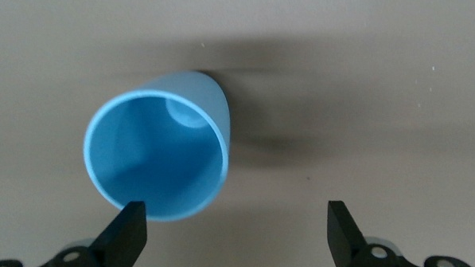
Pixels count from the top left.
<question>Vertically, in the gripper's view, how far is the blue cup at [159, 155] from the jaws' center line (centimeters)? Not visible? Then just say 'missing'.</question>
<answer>Up 0.5 cm</answer>
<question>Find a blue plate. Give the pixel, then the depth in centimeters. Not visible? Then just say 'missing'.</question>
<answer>missing</answer>
